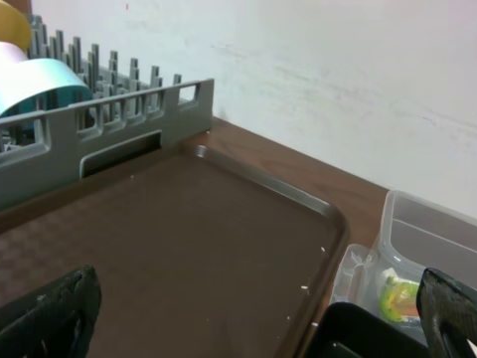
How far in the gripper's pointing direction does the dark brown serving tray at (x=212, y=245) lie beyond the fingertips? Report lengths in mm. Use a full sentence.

Looking down the gripper's axis, the fingertips are behind the dark brown serving tray at (x=212, y=245) by 223 millimetres.

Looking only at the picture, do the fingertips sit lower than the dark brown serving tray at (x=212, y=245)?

Yes.

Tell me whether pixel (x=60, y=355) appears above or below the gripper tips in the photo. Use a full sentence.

In the photo, pixel (x=60, y=355) is below the gripper tips.

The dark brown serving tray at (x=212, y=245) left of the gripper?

Yes.

